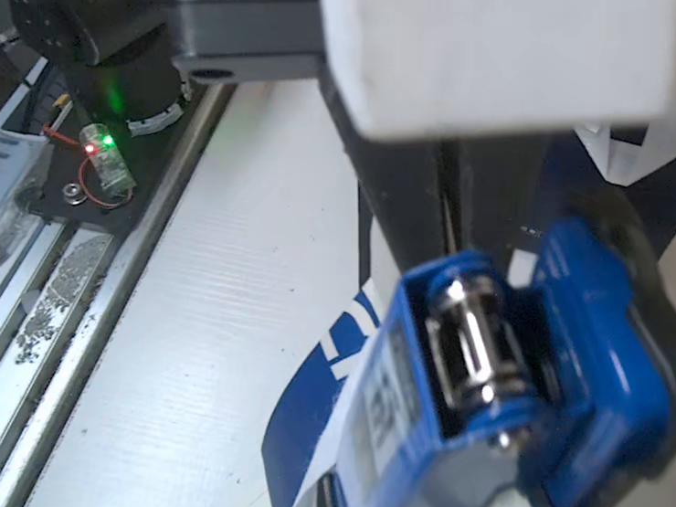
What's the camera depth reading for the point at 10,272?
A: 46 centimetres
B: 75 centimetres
A
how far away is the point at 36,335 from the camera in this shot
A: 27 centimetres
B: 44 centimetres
B
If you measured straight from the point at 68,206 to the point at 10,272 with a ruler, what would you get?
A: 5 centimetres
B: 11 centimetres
A
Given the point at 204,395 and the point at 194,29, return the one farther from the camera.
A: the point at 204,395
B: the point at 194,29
A
